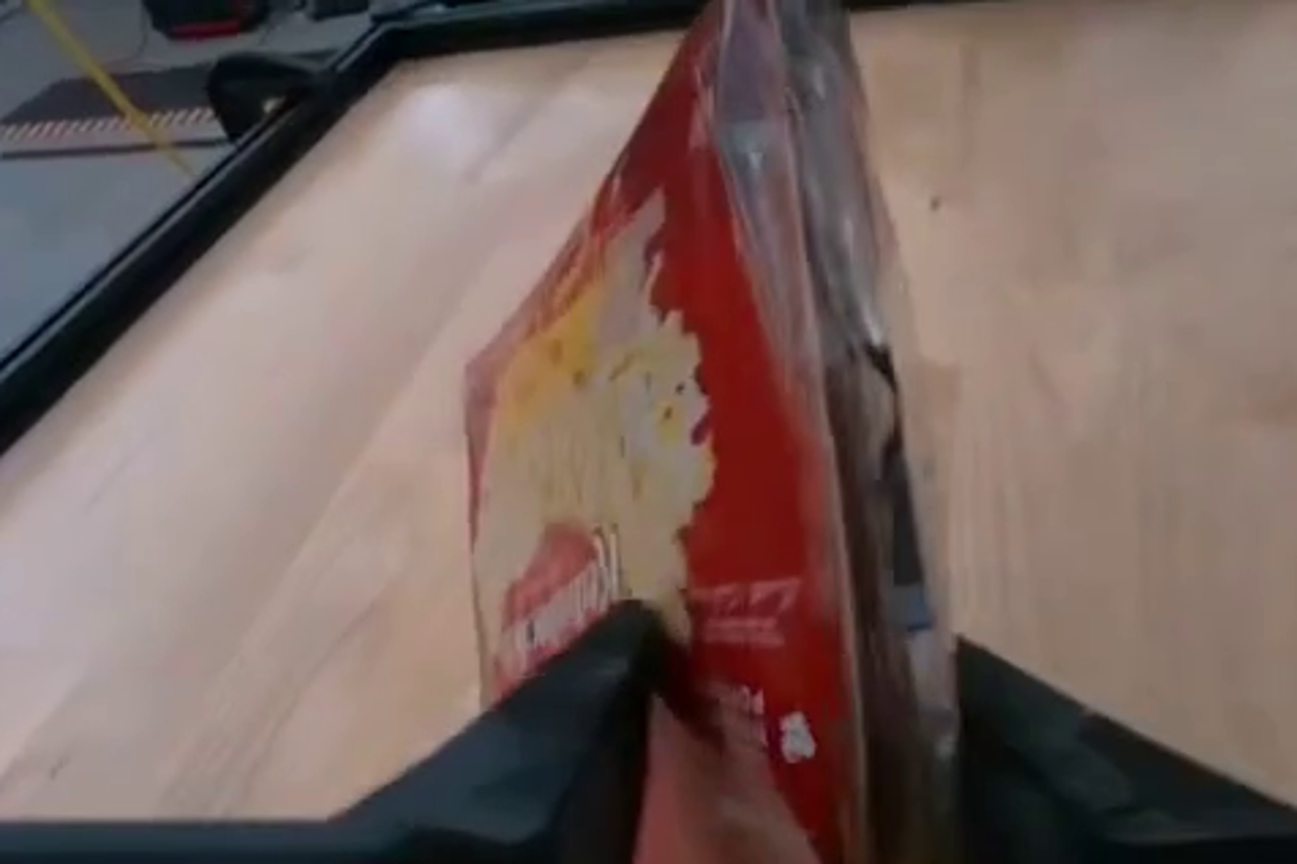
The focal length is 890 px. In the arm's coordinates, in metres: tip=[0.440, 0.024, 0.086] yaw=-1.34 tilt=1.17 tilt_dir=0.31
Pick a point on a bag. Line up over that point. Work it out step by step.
Bag: at (704, 410)
Spot straight below the gripper: (764, 654)
Gap right in the image ~ -0.002 m
Gap up in the image ~ 0.009 m
Image right, in the arm's axes = (cos(yaw), sin(yaw)) = (cos(-1.34), sin(-1.34)) = (0.229, -0.973)
Image up, in the arm's axes = (-sin(yaw), cos(yaw)) = (0.973, 0.229)
Move = gap right * image right + gap up * image up = -0.002 * (0.229, -0.973) + 0.009 * (0.973, 0.229) = (0.008, 0.004) m
Target = tip + move = (0.440, 0.024) + (0.008, 0.004) = (0.448, 0.028) m
Length of the move = sqrt(0.008**2 + 0.004**2) = 0.009 m
Already lined up (within 0.02 m)? 0.009 < 0.02, so yes
